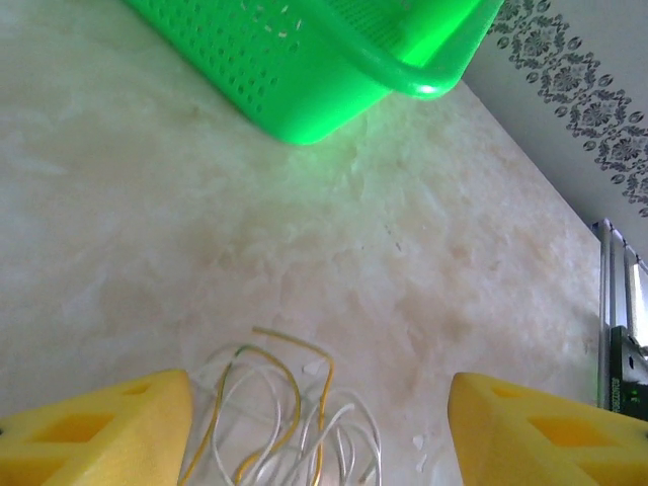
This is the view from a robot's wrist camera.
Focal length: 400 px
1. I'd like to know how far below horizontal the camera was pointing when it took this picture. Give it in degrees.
45°
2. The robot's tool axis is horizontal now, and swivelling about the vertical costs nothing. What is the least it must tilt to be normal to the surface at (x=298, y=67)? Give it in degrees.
19°
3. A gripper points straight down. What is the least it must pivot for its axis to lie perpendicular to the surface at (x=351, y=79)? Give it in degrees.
67°
